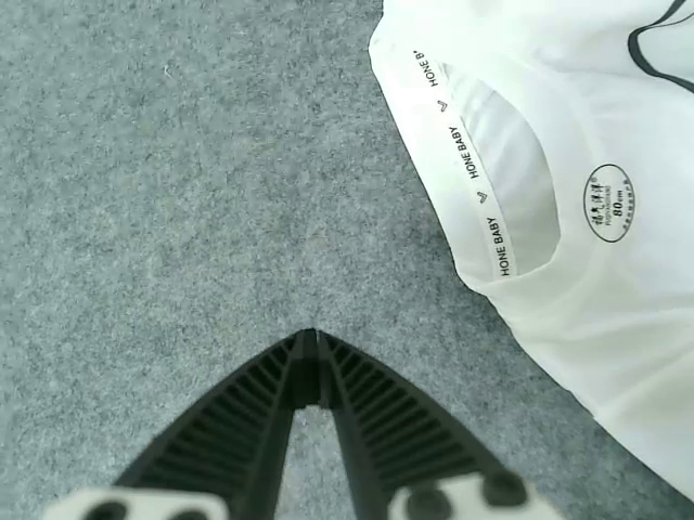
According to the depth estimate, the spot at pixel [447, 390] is 0.217 m from the camera.
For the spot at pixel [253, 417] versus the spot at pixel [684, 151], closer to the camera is the spot at pixel [253, 417].
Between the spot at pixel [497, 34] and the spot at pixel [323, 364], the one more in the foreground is the spot at pixel [323, 364].
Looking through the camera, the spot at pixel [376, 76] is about 0.250 m away.
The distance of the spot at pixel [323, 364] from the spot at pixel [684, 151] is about 0.183 m.
